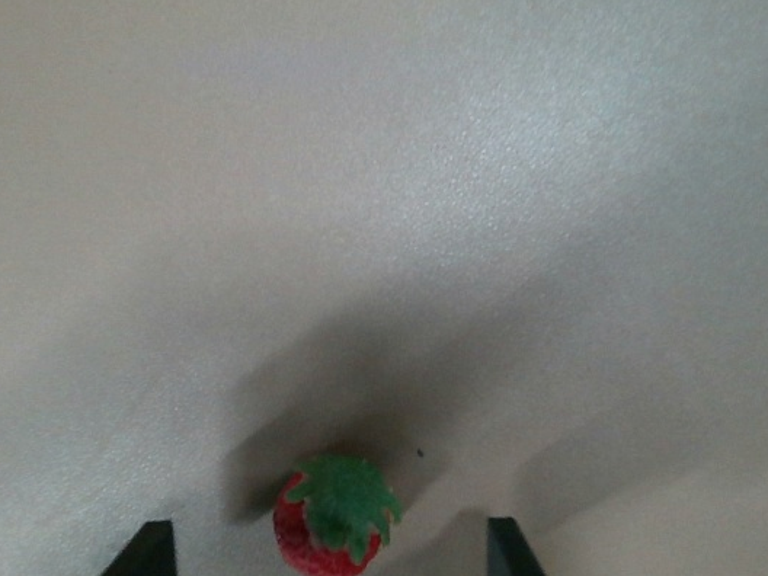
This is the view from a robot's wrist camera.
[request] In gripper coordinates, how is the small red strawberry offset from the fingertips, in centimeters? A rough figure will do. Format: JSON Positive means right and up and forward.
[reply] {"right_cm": 0, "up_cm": 2, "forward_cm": -2}
